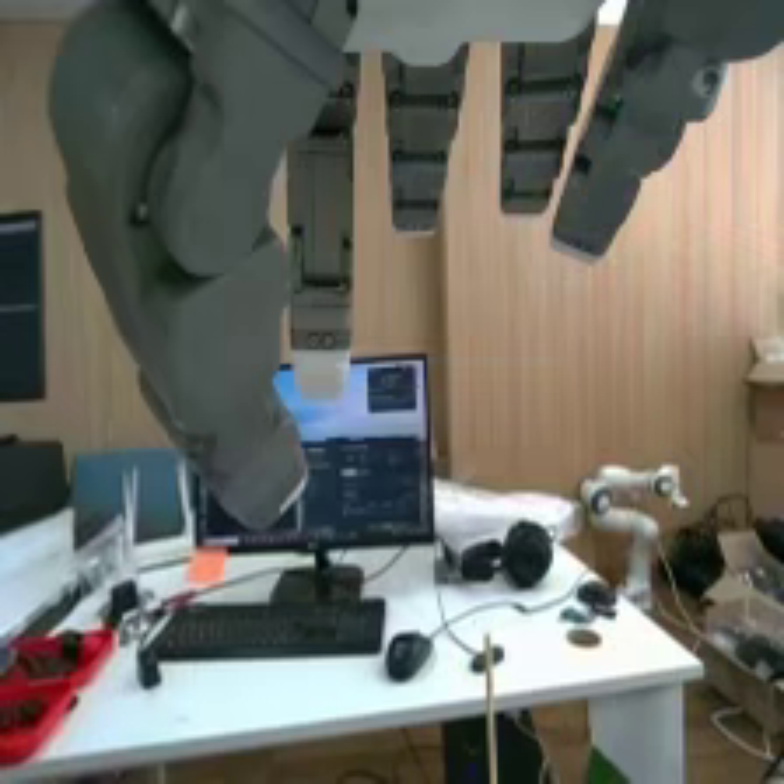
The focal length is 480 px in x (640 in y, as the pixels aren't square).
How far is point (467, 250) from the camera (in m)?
2.598
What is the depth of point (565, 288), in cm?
266.5
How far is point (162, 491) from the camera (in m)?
2.434
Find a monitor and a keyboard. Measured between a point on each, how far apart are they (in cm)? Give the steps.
Monitor: pixel (369, 453), depth ≈ 108.5 cm
Keyboard: pixel (197, 631), depth ≈ 92.7 cm
Gap in the image plane ≈ 40.8 cm
Depth gap = 108.5 − 92.7 = 15.8 cm
Straight-line distance = √(gap in the image plane² + depth gap²) = √(40.8² + 15.8²) = 43.8 cm
